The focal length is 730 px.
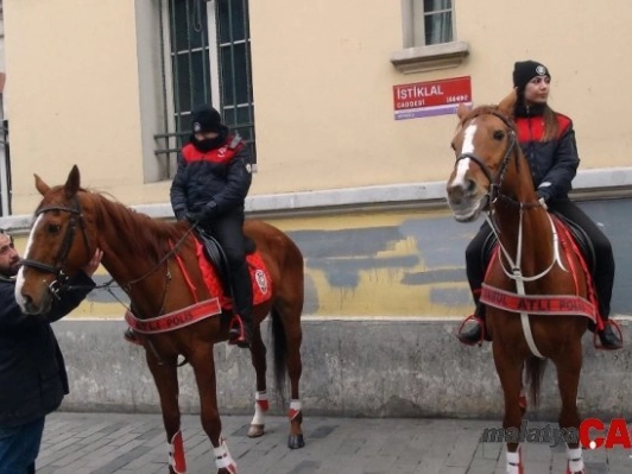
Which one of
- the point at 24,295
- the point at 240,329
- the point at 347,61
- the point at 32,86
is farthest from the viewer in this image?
the point at 32,86

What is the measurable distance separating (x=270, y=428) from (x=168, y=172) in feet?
9.75

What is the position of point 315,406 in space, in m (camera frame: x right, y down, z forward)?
(-0.01, 1.59, 6.81)

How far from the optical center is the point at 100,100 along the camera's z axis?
7.70 m

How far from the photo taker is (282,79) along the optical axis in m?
6.94

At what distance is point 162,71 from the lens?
7789 millimetres

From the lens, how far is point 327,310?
6797mm

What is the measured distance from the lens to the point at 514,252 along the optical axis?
406 centimetres

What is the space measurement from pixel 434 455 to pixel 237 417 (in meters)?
2.25

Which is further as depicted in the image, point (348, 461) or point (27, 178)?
point (27, 178)

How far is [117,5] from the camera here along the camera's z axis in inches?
298

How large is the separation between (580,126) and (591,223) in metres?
1.53

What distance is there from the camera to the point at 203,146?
5.45 m

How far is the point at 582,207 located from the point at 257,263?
106 inches

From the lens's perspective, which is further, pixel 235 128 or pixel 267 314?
pixel 235 128

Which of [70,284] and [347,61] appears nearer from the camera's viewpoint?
[70,284]

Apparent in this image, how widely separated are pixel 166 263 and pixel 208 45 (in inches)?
139

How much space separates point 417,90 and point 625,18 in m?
1.76

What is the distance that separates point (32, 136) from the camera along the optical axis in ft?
26.3

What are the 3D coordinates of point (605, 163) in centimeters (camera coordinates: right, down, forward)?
(235, -60, 589)

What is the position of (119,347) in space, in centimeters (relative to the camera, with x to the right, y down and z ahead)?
(-202, 114, 746)

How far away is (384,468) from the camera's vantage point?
17.5ft

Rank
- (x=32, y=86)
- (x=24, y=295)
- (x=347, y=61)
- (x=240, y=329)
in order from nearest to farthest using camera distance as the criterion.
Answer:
(x=24, y=295), (x=240, y=329), (x=347, y=61), (x=32, y=86)
